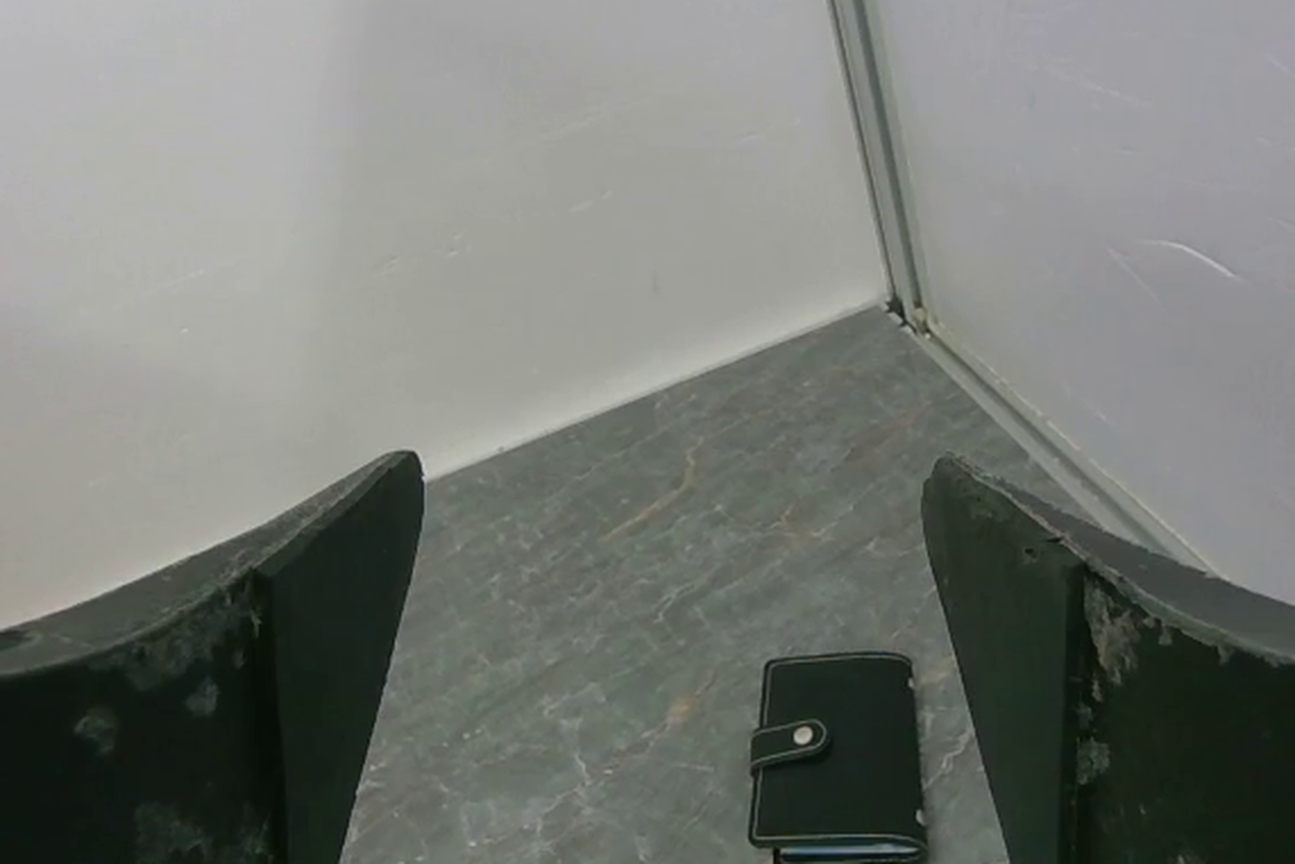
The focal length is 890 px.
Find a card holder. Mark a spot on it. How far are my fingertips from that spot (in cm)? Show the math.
Where the fingertips would meet: pixel (668, 473), depth: about 14.9 cm
Card holder: pixel (840, 756), depth: about 42.6 cm
Forward = object depth - fingertip depth = 42.6 - 14.9 = 27.7 cm
Right of the fingertips: about 7.9 cm
Down from the fingertips: about 16.9 cm
Distance = sqrt(forward^2 + right^2 + down^2) = sqrt(27.7^2 + 7.9^2 + 16.9^2) = 33.4 cm
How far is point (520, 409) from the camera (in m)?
0.805
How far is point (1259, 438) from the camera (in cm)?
42.4
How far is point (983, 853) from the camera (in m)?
0.388
